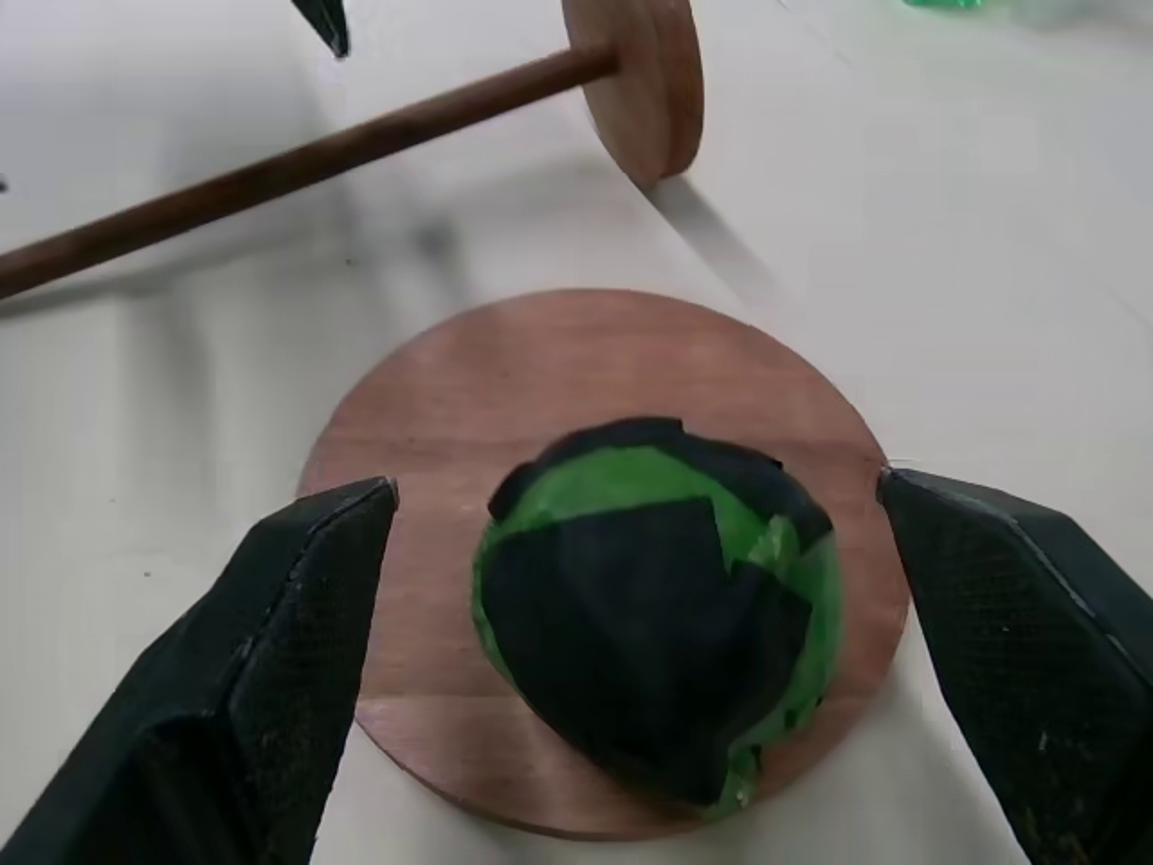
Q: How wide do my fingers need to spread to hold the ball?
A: 5.7 cm.
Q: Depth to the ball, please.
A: 9.4 cm.
